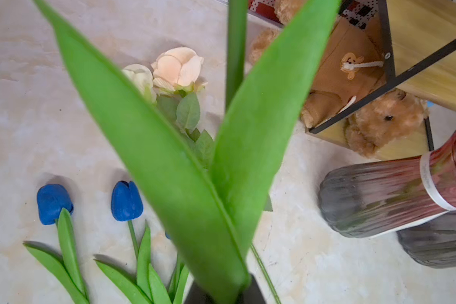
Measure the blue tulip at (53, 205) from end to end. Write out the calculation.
True size ≈ 3.9 cm
Endpoints: (45, 185), (58, 217)
Size in pixels = √((58 - 45)² + (217 - 185)²) = 35 px
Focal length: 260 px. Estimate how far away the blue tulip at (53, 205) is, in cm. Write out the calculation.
Depth = focal length × true size / size in pixels = 260 × 3.9 / 35 = 29.0 cm
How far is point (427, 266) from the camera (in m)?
0.445
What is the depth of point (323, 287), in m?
0.377
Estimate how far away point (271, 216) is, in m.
0.387
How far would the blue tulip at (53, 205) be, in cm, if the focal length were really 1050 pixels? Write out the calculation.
Depth = focal length × true size / size in pixels = 1050 × 3.9 / 35 = 117.0 cm
